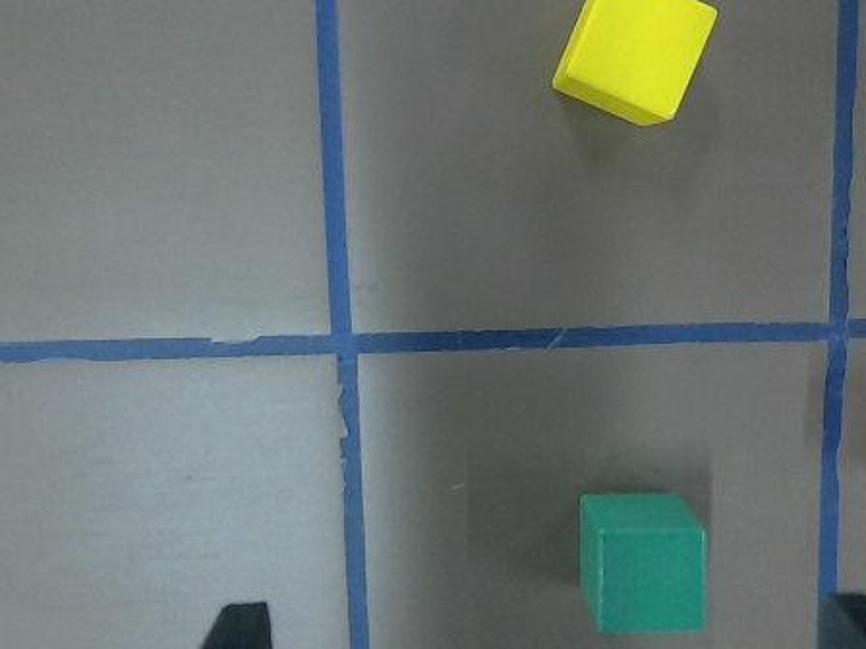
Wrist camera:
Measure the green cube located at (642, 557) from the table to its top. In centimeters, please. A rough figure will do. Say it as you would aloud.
five centimetres

